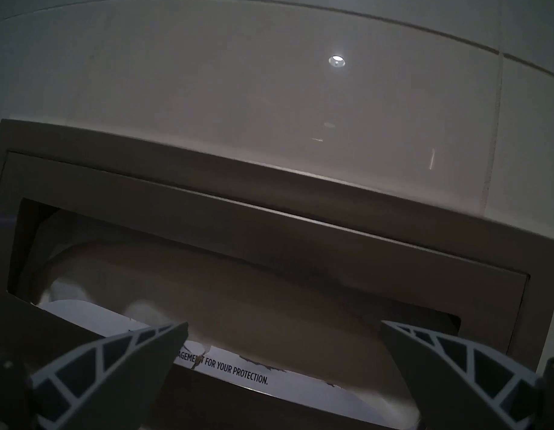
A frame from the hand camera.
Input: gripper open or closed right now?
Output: It's open, with a wide gap between the fingers.
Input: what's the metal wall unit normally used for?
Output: dispensing paper products
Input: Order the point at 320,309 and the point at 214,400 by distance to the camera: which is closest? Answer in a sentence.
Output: That's the point at 214,400.
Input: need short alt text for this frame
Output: Gripper in front of a metal dispenser on a tiled wall
